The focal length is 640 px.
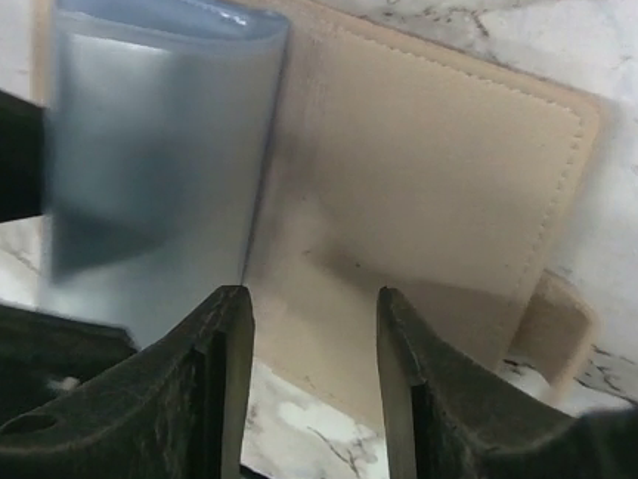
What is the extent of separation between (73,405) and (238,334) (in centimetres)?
5.4

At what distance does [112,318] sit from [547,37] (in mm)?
116

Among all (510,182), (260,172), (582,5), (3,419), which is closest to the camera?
(3,419)

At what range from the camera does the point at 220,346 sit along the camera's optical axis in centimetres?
11.4

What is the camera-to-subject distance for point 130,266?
0.15m

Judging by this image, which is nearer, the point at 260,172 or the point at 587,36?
the point at 587,36

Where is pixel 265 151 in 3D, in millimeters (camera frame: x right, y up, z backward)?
(-14, 23, -170)

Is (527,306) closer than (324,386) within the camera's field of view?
Yes

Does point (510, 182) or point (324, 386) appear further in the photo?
point (324, 386)

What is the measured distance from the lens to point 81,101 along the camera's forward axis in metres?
0.13

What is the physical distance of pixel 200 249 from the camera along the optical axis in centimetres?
15.6

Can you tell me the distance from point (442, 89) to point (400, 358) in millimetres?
69

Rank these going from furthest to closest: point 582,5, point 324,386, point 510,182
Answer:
point 324,386 > point 510,182 > point 582,5

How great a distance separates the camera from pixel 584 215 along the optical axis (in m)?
0.14

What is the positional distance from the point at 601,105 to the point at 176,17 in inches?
3.92

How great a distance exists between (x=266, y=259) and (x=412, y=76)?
6.6 cm

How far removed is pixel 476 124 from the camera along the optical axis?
143mm

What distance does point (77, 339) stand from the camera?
0.330 feet

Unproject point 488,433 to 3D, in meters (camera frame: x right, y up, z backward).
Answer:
(0.018, -0.020, -0.067)

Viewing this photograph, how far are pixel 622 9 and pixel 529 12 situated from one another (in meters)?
0.02

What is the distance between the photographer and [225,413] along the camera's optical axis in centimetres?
11.7

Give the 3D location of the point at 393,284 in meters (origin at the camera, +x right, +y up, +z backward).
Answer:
(0.020, -0.012, -0.169)

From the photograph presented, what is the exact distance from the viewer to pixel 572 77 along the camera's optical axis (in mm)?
130
